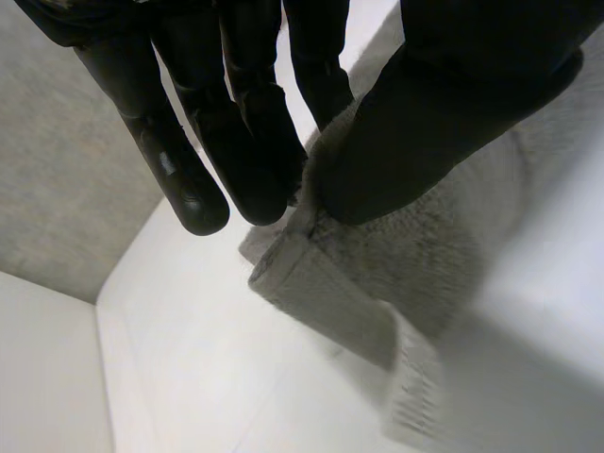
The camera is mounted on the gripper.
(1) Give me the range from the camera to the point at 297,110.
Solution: 0.510 metres
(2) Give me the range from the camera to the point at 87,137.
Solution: 0.638 metres
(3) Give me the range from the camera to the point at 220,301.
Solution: 0.401 metres
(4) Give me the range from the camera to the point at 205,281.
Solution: 0.447 metres
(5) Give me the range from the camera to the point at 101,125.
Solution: 0.644 metres
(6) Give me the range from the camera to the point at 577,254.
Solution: 0.194 metres
